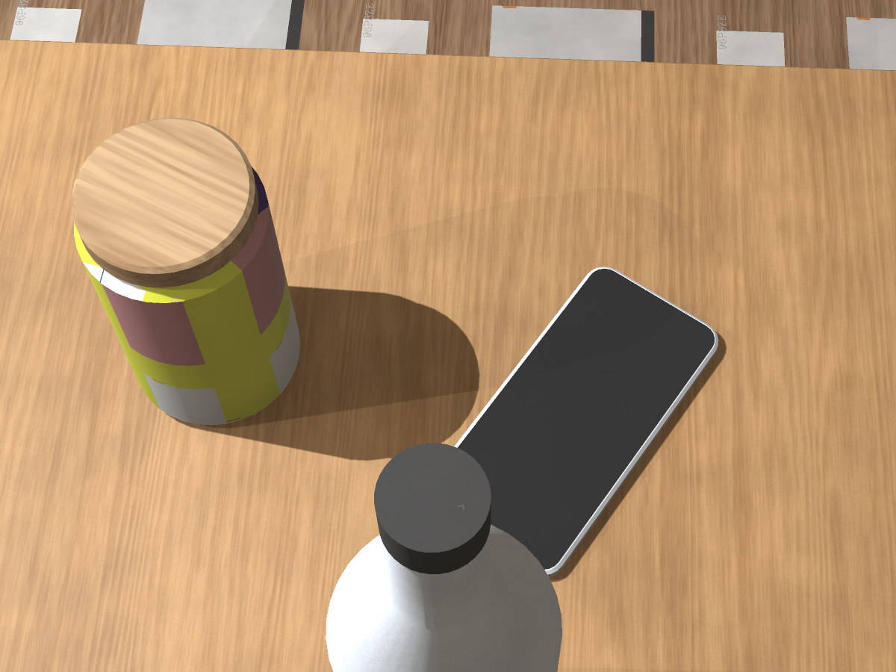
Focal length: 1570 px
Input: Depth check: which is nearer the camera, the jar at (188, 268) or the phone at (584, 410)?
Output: jar
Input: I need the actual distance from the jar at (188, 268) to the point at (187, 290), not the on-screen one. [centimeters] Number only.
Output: 1.6
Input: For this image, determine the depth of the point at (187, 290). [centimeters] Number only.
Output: 62.6
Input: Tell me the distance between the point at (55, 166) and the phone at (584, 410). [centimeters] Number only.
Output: 30.3
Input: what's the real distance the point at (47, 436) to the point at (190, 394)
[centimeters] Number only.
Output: 8.4
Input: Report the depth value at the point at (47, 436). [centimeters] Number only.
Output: 74.1
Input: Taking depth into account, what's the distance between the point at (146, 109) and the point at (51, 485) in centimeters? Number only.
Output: 21.4
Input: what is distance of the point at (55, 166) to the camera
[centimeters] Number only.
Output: 81.0
